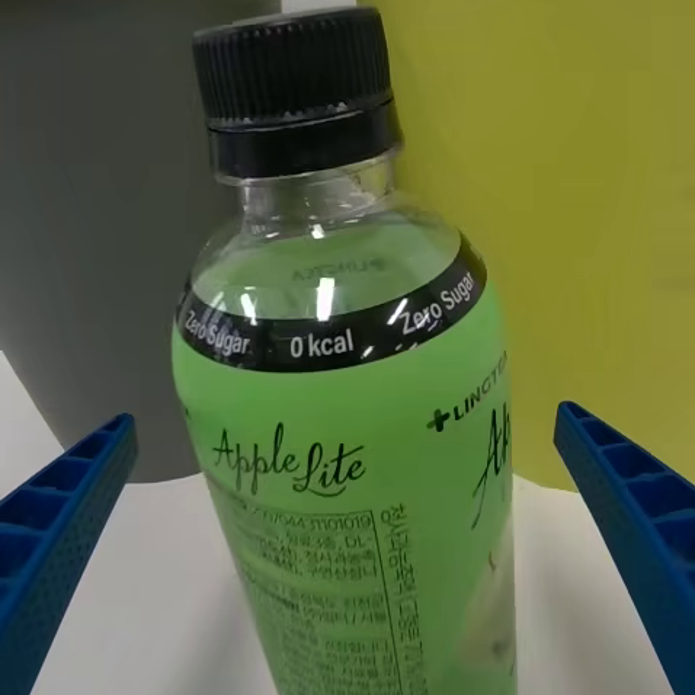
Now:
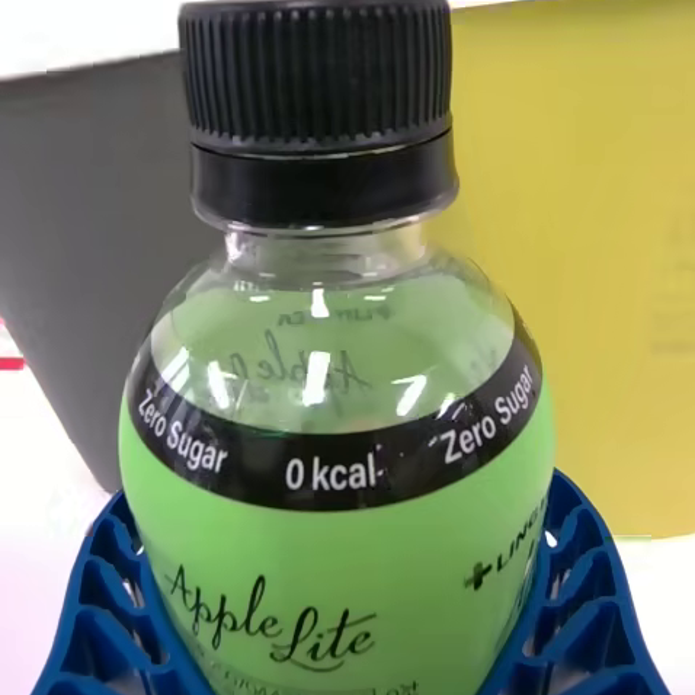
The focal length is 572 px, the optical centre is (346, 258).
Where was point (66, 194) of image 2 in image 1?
[22, 127]
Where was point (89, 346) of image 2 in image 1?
[52, 301]
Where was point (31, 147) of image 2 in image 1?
out of view
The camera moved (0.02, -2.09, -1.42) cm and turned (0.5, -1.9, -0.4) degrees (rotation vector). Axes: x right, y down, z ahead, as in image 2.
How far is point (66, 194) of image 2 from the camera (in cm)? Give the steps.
In image 1: (22, 127)
Lens distortion: small
With the camera's turn undone = (22, 127) rotated by (-0.5, 1.9, 0.4) degrees = (48, 132)
Disparity in y = 132 − 194 = -62 px
Pixels from centre = 132 − 258 = -126 px
Depth = (focal length × move down − pixels from centre × move ahead) / disparity = (572 × (-2.09) − (-126) × (-1.42)) / (-62) = (-1195.48 − 178.92) / (-62) = -1374.4 / (-62) = 22.2 cm
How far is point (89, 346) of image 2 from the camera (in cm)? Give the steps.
In image 1: (52, 301)
Lens distortion: small
With the camera's turn undone = (52, 301) rotated by (-0.5, 1.9, 0.4) degrees = (75, 303)
Disparity in y = 303 − 346 = -43 px
Pixels from centre = 303 − 258 = 45 px
Depth = (focal length × move down − pixels from centre × move ahead) / disparity = (572 × (-2.09) − 45 × (-1.42)) / (-43) = (-1195.48 − (-63.9)) / (-43) = -1131.58 / (-43) = 26.3 cm
